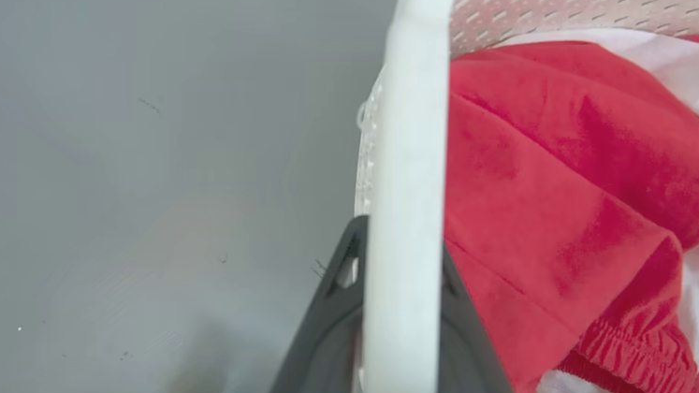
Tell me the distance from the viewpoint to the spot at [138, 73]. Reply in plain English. It's 13.5 inches away.
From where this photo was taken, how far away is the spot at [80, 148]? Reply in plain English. That's 13.5 inches.
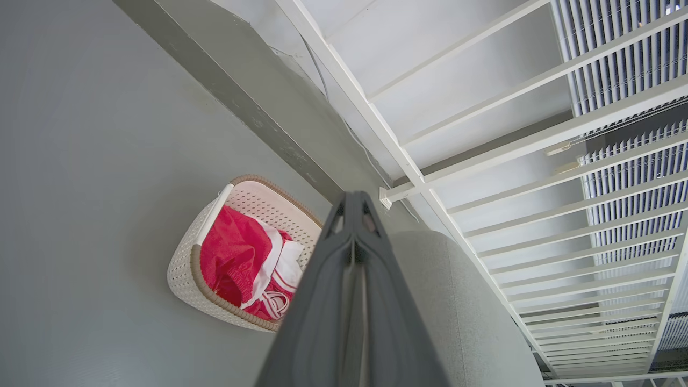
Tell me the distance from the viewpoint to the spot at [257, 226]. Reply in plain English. It's 19.7 inches away.
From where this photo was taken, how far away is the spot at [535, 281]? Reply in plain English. That's 51.6 inches.
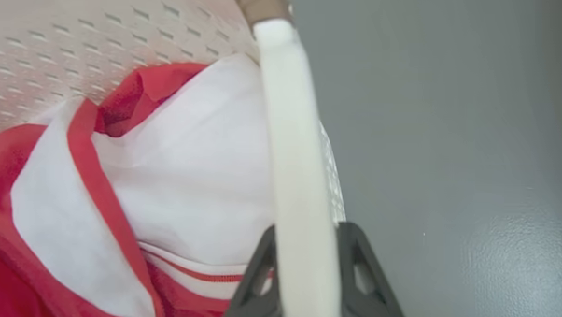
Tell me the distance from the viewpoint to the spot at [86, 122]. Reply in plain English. It's 7.9 inches away.
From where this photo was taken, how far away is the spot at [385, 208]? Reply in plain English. That's 8.6 inches.
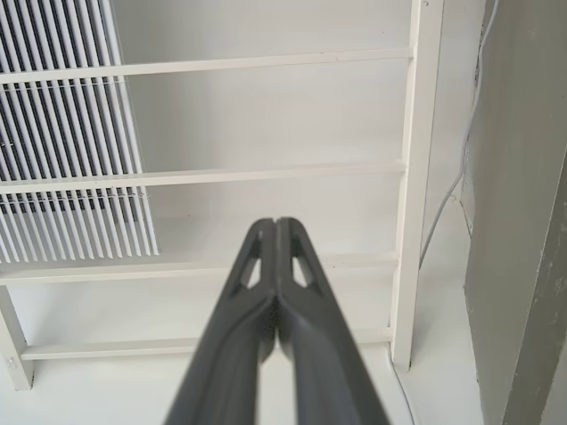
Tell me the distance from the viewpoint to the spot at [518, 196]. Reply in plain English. It's 29.8 inches away.
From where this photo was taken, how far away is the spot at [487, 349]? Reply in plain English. That's 36.1 inches.
